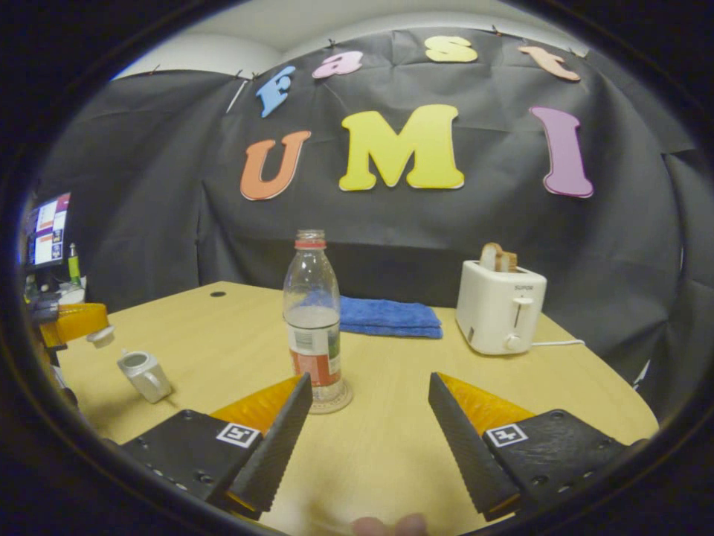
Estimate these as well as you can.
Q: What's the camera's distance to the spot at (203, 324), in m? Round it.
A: That's 0.47 m.
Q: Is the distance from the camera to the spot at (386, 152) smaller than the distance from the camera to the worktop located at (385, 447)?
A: no
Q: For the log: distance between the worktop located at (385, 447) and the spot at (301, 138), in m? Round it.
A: Close to 0.99 m.
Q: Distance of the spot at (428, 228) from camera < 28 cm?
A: no
